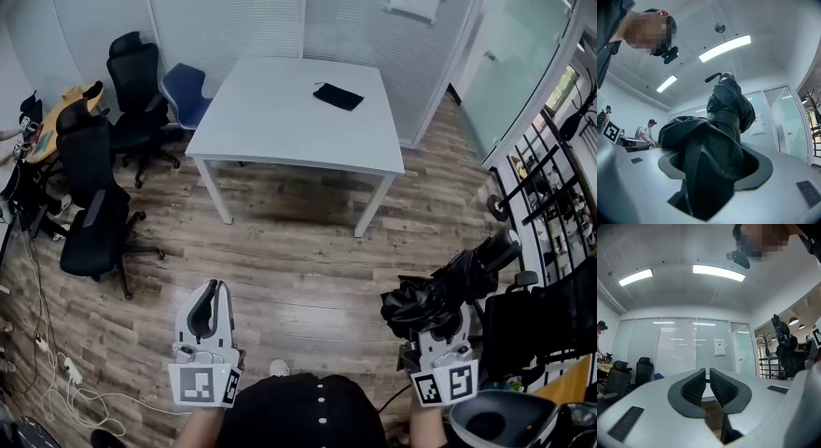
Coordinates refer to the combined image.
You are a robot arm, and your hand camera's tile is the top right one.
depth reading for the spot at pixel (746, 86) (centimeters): 174
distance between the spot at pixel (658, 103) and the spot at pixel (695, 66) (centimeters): 255
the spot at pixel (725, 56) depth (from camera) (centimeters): 178
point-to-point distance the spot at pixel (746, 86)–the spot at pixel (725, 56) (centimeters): 125
